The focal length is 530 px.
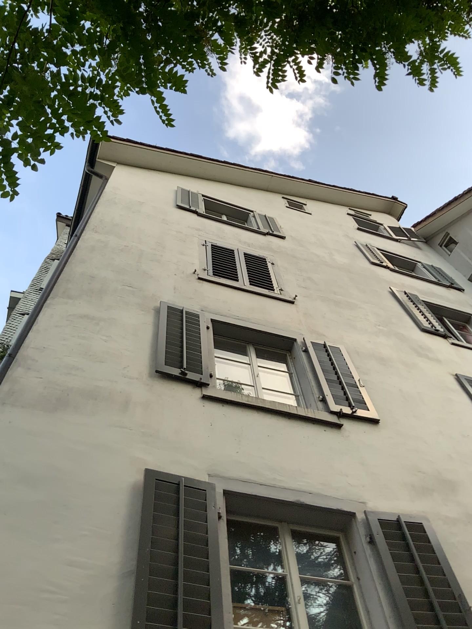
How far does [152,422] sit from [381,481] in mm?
2021

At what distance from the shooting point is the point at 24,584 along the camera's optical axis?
2.88 meters

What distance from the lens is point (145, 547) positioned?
3.25 meters

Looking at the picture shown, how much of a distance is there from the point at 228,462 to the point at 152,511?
2.82 feet

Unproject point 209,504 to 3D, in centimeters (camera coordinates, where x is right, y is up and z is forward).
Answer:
(-19, -132, 365)

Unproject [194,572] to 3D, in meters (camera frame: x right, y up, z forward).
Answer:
(-0.26, -1.57, 3.18)

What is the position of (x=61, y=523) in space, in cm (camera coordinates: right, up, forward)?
(-108, -130, 325)

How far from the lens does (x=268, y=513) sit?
4008mm

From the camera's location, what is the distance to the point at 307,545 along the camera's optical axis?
165 inches

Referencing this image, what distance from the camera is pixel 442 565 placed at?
392 cm

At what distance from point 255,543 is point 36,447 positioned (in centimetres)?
181

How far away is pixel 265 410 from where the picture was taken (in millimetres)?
4910

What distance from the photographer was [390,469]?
472 centimetres

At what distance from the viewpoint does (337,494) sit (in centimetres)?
422

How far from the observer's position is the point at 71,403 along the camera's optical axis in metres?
4.16
